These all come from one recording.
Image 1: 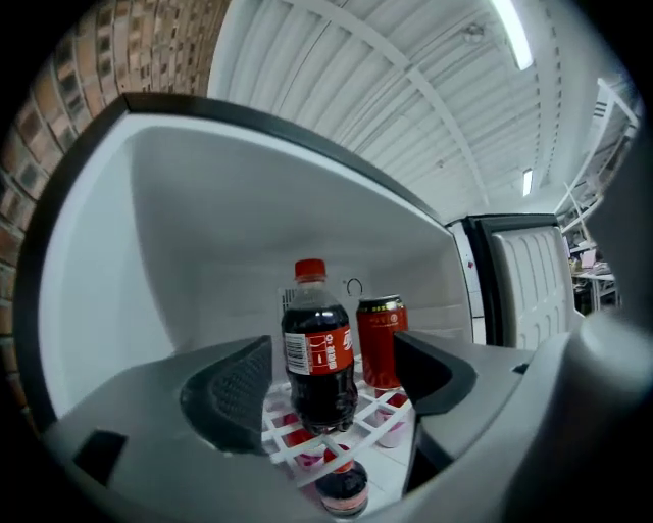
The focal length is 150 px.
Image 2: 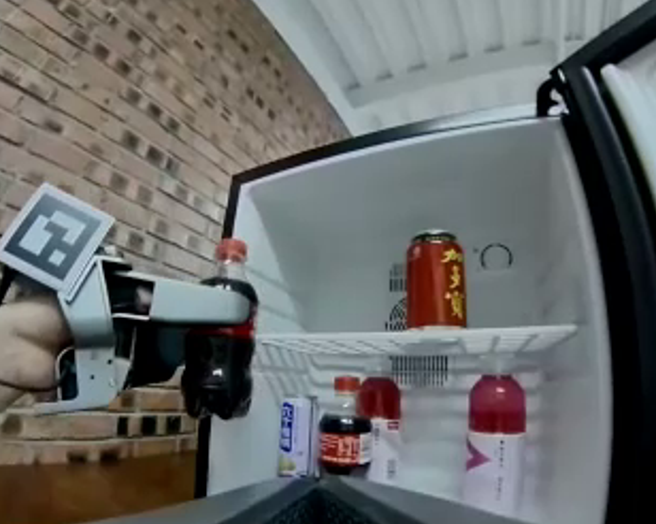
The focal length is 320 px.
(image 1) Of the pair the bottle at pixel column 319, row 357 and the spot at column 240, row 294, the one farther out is the spot at column 240, row 294.
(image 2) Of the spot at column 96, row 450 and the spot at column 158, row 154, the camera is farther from the spot at column 158, row 154.
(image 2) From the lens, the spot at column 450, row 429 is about 14.7 inches away.
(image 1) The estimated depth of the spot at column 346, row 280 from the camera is 12.8 inches.
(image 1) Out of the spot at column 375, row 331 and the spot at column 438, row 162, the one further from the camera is the spot at column 438, row 162.
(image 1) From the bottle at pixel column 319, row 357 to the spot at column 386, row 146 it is 86.1 inches.
